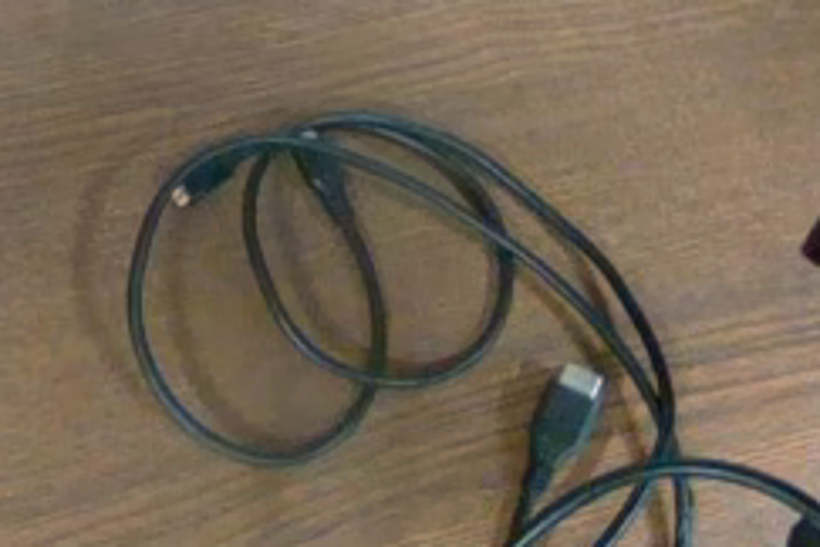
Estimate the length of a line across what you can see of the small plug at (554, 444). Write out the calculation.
Real span: about 5.2 cm
Edge pixels: (534, 496), (585, 370)
Span in the image = sqrt((585 - 534)^2 + (496 - 370)^2) = 136 px
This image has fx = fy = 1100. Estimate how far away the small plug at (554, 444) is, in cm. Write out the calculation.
Distance = focal length * real span / span in the image = 1100 * 5.2 / 136 = 42.1 cm
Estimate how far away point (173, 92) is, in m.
0.491
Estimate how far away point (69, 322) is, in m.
0.443
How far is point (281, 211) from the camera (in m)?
0.468
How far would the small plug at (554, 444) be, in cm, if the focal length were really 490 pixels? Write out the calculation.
Distance = focal length * real span / span in the image = 490 * 5.2 / 136 = 18.7 cm
